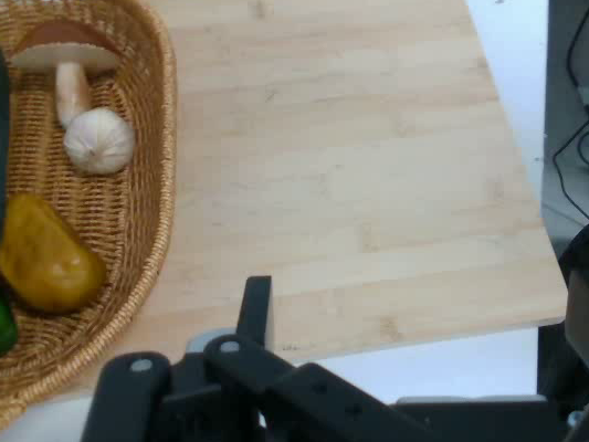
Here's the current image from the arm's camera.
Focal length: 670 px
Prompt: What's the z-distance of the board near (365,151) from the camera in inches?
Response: 21.0 inches

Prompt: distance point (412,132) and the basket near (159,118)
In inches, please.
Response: 7.9 inches

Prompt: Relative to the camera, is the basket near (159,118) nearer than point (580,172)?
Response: Yes

